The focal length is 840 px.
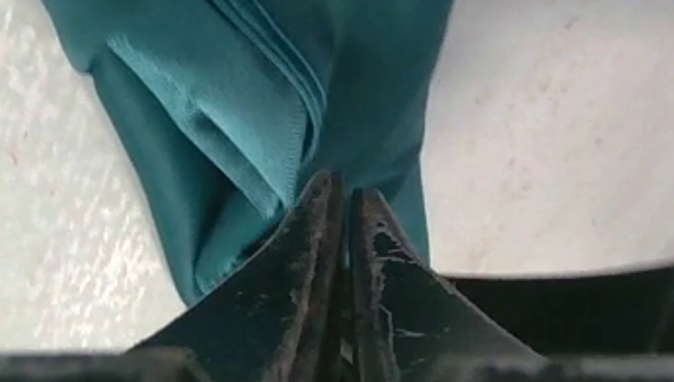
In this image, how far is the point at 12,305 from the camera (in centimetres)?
20.1

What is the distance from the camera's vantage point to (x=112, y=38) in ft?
0.489

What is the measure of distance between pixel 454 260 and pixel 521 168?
0.154 ft

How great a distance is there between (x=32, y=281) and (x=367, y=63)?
0.306 ft

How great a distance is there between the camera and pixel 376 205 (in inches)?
5.08

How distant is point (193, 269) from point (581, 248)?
0.885 ft

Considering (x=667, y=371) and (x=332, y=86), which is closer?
(x=667, y=371)

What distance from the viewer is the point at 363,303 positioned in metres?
0.093

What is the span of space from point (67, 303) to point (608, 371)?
0.639ft

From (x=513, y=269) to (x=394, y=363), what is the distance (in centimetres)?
32.8

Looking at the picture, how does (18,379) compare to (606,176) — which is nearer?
(18,379)

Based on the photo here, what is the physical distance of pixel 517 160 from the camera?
0.316 metres

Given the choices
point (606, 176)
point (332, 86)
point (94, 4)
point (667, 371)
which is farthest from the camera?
point (606, 176)

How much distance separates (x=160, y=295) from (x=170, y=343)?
155 mm

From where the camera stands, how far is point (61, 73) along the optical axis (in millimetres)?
163

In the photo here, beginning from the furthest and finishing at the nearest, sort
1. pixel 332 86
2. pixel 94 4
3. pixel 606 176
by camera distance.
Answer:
pixel 606 176 → pixel 332 86 → pixel 94 4

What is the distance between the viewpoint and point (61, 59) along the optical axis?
161 millimetres

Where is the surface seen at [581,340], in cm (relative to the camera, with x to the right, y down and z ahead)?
(4.8, 2.9, 16.7)

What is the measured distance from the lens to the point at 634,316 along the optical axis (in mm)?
161

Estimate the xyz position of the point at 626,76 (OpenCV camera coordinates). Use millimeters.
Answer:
(115, -46, 328)

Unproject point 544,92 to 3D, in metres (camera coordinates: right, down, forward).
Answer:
(0.074, -0.035, 0.293)

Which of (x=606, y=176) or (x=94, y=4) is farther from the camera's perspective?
(x=606, y=176)

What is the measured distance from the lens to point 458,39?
0.786 feet
